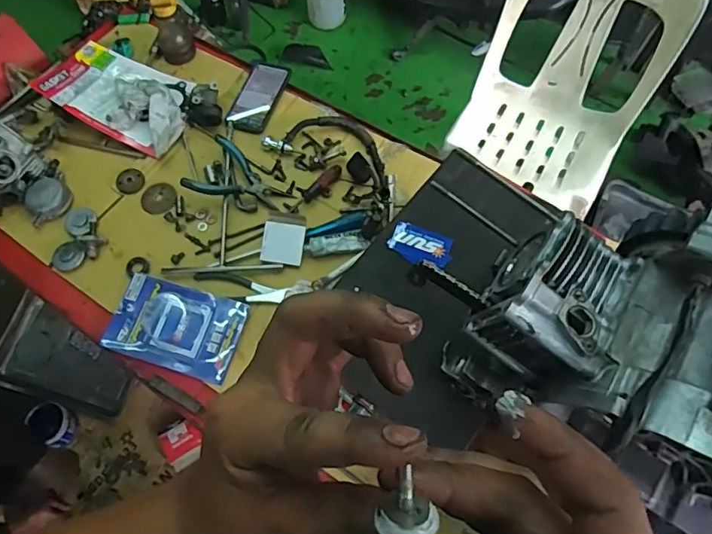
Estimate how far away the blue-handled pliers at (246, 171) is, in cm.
89.3
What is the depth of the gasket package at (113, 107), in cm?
100.5
